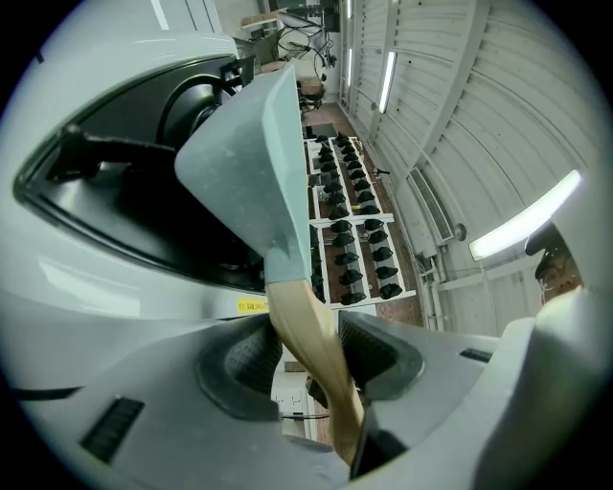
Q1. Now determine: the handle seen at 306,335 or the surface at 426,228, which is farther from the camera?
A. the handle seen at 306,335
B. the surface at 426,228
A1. B

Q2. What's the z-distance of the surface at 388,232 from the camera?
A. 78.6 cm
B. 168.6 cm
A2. B

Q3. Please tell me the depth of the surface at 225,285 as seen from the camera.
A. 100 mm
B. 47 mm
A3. A

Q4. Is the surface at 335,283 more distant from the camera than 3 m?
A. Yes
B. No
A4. B

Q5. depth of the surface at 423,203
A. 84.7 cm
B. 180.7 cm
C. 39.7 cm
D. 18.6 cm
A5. B

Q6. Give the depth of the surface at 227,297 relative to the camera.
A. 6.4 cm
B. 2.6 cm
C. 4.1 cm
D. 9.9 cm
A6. D

